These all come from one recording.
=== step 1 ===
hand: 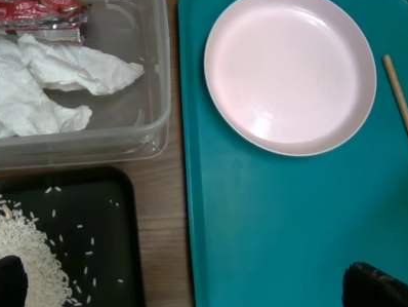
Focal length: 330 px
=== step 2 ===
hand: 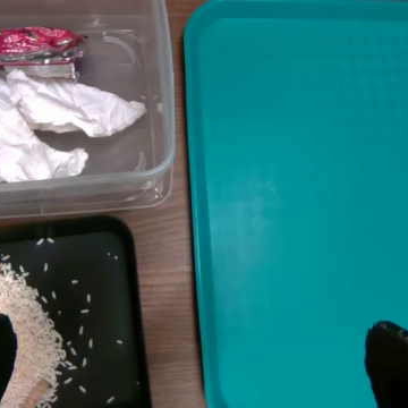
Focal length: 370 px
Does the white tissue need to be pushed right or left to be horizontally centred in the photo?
right

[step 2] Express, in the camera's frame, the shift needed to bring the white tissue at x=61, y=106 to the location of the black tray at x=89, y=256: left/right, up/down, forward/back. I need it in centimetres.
right by 1.6, down by 12.6 and forward by 2.5

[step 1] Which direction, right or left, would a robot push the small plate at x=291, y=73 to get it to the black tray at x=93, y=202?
left

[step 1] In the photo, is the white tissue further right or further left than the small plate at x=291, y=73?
left

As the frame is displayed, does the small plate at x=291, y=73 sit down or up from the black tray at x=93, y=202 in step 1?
up

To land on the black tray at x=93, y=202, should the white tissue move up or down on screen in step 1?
down

